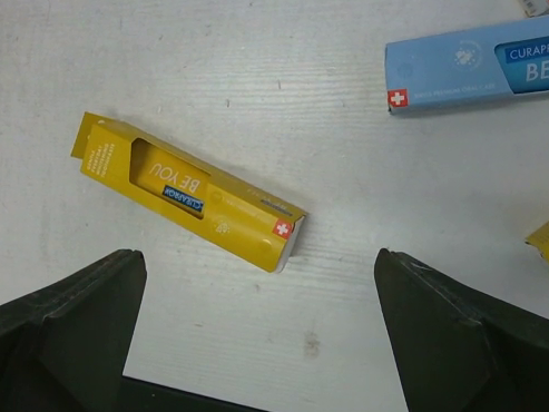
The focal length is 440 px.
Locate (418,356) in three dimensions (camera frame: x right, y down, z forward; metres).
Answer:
(0.036, 0.038, 0.112)

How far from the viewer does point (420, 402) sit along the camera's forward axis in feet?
0.365

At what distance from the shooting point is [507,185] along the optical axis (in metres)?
0.265

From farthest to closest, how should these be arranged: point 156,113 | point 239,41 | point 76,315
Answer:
point 156,113, point 239,41, point 76,315

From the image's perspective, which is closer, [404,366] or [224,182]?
[404,366]

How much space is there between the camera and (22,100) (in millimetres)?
352

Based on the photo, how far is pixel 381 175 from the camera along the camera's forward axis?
0.284 meters

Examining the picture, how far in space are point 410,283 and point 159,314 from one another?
0.264 meters

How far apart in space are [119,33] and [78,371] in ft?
0.943

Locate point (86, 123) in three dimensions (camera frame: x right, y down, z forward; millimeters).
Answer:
(-136, -60, 311)

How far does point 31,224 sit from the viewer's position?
1.194ft

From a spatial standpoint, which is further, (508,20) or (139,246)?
(139,246)

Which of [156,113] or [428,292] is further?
[156,113]

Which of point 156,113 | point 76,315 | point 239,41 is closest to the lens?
point 76,315

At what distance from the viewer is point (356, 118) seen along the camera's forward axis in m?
0.283

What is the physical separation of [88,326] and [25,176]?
1.019 ft

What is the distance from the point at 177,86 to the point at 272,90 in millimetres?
72

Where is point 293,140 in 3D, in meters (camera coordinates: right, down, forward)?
(0.013, -0.044, 0.296)

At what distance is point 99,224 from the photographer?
34.6 cm

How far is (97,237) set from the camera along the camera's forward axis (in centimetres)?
34.8

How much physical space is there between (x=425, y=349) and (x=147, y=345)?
0.287m

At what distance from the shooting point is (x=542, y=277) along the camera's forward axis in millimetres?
266

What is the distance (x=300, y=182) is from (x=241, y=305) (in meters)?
0.101
